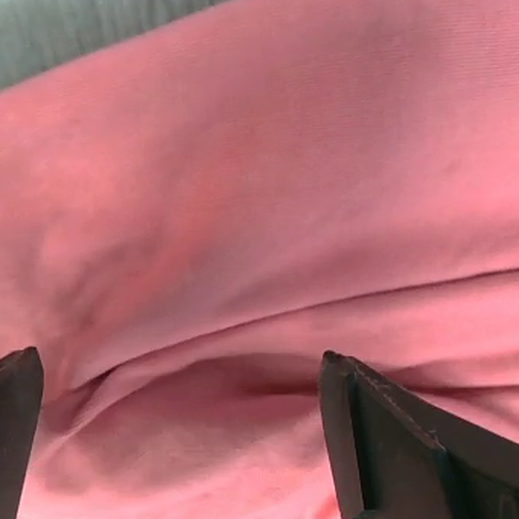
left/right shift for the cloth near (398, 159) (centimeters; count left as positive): -5.0
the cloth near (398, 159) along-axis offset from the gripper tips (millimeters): 31
